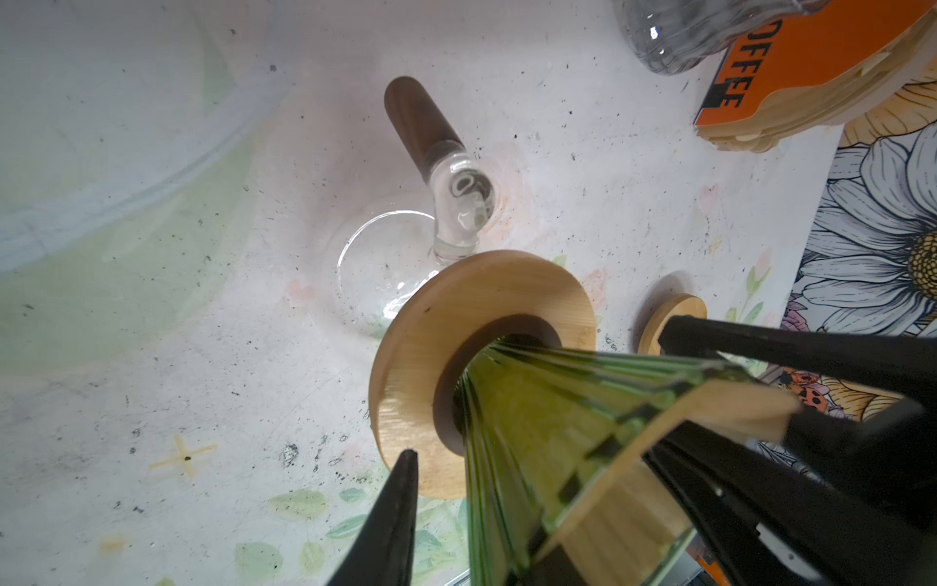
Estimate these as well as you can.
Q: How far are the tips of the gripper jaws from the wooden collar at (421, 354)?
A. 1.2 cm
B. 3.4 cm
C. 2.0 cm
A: B. 3.4 cm
